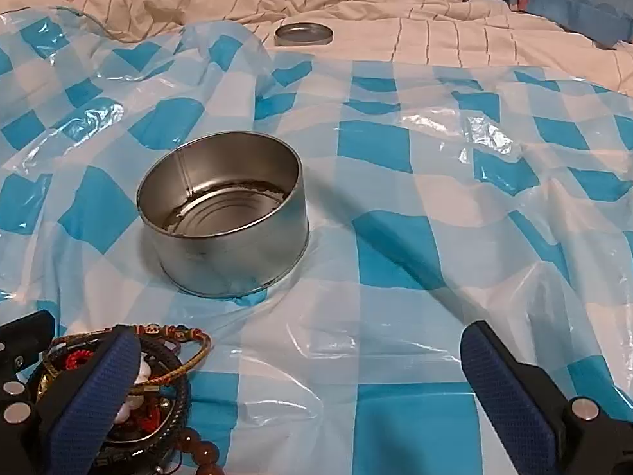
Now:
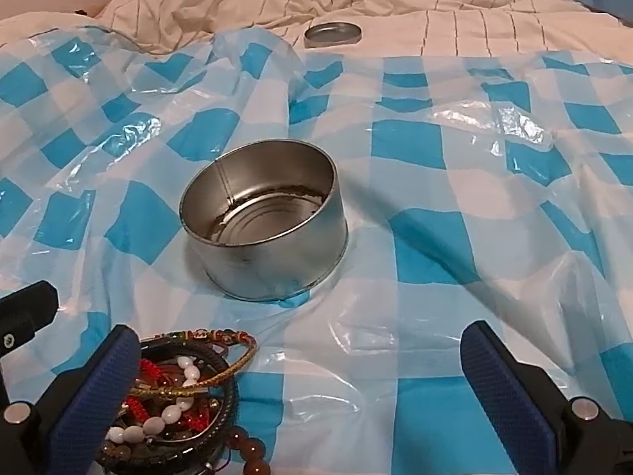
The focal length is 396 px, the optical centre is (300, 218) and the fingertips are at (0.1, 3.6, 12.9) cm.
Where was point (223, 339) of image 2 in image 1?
[176, 336]
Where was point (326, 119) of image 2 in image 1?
[292, 117]
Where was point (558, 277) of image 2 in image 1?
[526, 288]
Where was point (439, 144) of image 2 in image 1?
[407, 148]
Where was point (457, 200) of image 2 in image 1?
[423, 204]
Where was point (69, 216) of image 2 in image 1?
[23, 199]
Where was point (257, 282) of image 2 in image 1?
[213, 277]
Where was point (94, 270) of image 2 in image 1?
[45, 257]
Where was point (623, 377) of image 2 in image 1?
[592, 389]
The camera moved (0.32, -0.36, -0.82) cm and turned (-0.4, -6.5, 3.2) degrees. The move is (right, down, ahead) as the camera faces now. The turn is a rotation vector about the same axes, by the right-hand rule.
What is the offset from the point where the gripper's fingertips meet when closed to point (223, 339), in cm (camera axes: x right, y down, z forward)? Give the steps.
Match in image 1: (176, 336)
Lens distortion: small
Corrected for the turn = (176, 336) rotated by (0.4, 6.5, -3.2) degrees = (230, 335)
Shift in x = 230 − 223 = 7 px, too small to triangulate
Depth ≈ 20.8 cm
Right of the camera ≈ -4.3 cm
Down from the camera ≈ 6.7 cm
Offset = (right, down, depth) − fingertips = (-4.3, 6.7, 20.8) − (0.1, 3.6, 12.9) = (-4.4, 3.1, 7.9) cm
Is that point where the fingertips would close? no
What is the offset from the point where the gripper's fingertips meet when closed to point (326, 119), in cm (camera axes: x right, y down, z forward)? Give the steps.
Match in image 1: (292, 117)
Lens distortion: small
Corrected for the turn = (292, 117) rotated by (0.4, 6.5, -3.2) degrees = (331, 113)
Shift in y = 113 − 119 = -6 px, too small to triangulate
Depth ≈ 35.7 cm
Right of the camera ≈ 2.4 cm
Down from the camera ≈ -9.1 cm
Offset = (right, down, depth) − fingertips = (2.4, -9.1, 35.7) − (0.1, 3.6, 12.9) = (2.3, -12.7, 22.8) cm
Is that point where the fingertips would close? no
